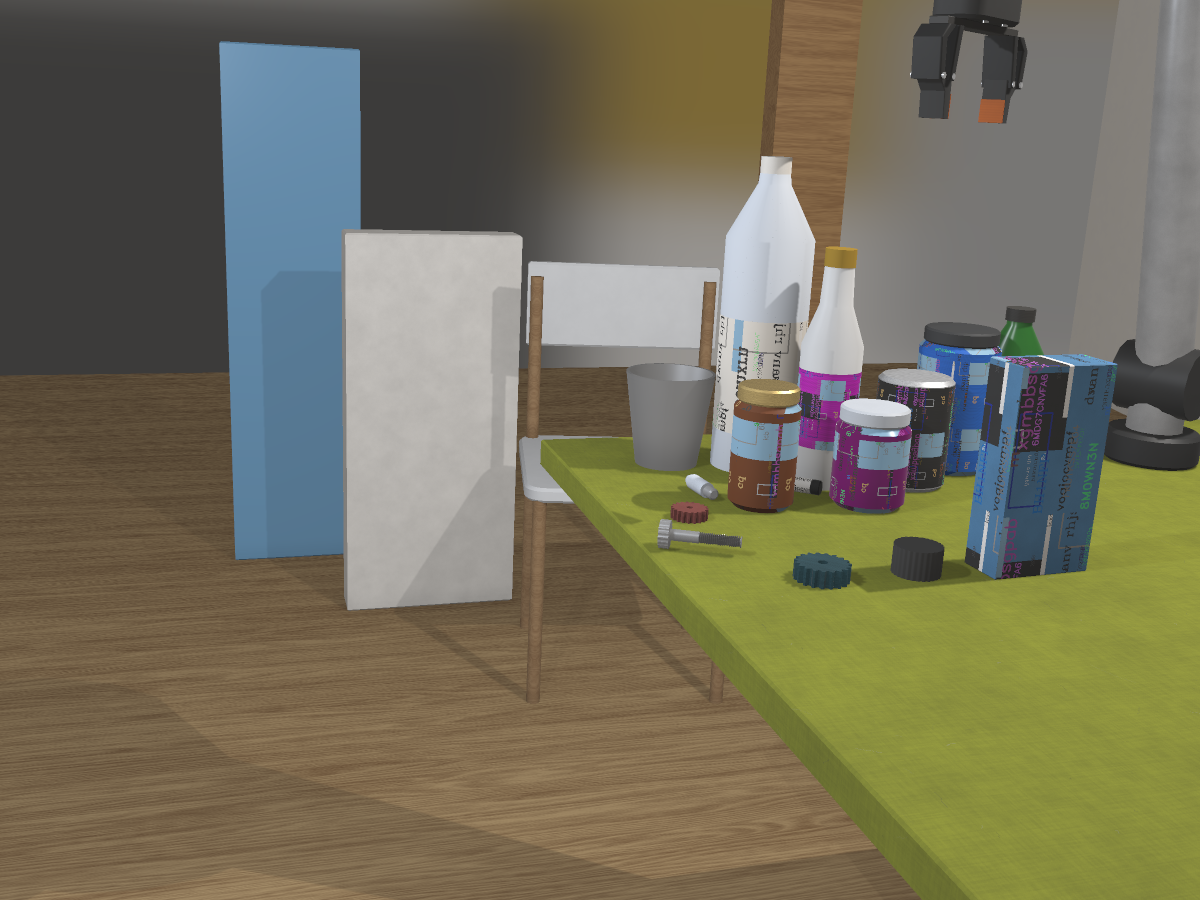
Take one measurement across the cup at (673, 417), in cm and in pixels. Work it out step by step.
True span ≈ 7.5 cm
Opposite edges: (631, 417), (706, 417)
Span in the image = 706 − 631 = 75 px
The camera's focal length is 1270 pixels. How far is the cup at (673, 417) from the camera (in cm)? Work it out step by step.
Distance = focal length × true span / span in the image = 1270 × 7.5 / 75 = 127.0 cm
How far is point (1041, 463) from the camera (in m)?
1.002
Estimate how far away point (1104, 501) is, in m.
1.246
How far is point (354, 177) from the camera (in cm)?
313.4
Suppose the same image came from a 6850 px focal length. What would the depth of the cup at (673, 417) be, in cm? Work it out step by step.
Distance = focal length × true span / span in the image = 6850 × 7.5 / 75 = 685.0 cm
